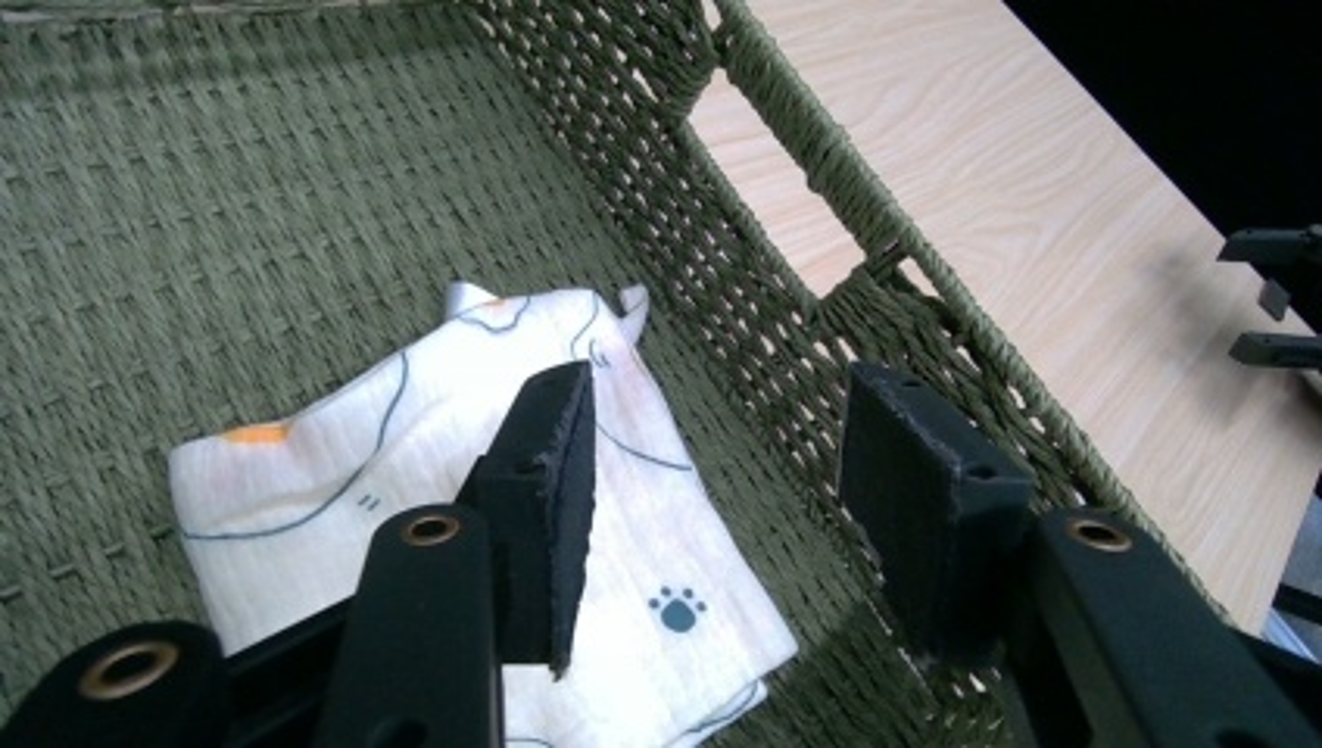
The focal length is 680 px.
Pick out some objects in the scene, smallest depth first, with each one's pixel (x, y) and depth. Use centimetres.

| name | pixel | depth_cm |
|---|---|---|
| white cloth | [678, 637] | 21.3 |
| green woven basket | [213, 219] | 23.3 |

